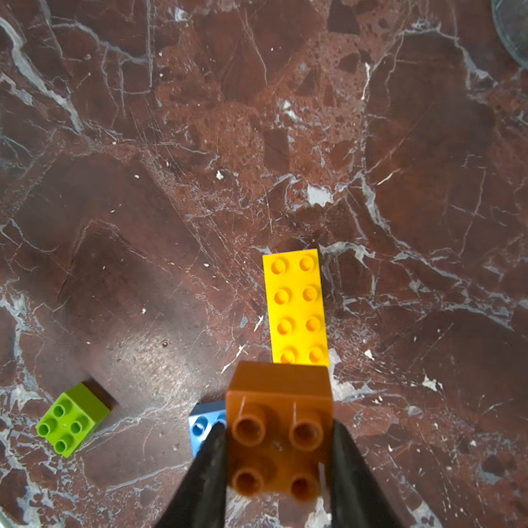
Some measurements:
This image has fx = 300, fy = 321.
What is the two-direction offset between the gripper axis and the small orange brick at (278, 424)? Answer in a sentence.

Move 0.0 cm right and 1.0 cm up.

